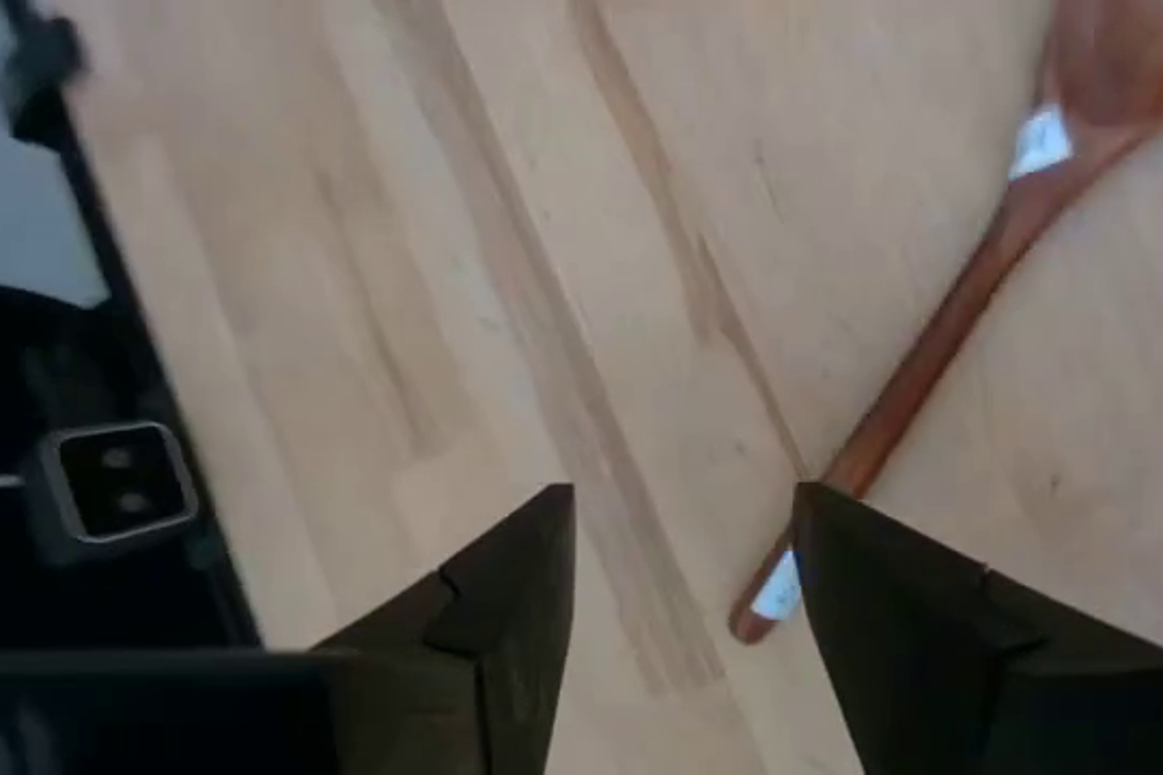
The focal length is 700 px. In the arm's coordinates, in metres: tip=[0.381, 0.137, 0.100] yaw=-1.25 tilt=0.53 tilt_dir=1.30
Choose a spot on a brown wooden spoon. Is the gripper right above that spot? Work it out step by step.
Brown wooden spoon: at (957, 302)
Where the gripper would land: (805, 439)
Offset right in the image: about 0.038 m
Offset up in the image: about 0.038 m
Image right, in the arm's axes = (cos(yaw), sin(yaw)) = (cos(-1.25), sin(-1.25)) = (0.315, -0.949)
Image up, in the arm's axes = (-sin(yaw), cos(yaw)) = (0.949, 0.315)
Move = offset right * image right + offset up * image up = 0.038 * (0.315, -0.949) + 0.038 * (0.949, 0.315) = (0.048, -0.024) m
Goal = tip + move = (0.381, 0.137) + (0.048, -0.024) = (0.429, 0.113) m
Length of the move = sqrt(0.048^2 + (-0.024)^2) = 0.054 m
Lined up (within 0.02 m)? 0.054 >= 0.02, so no
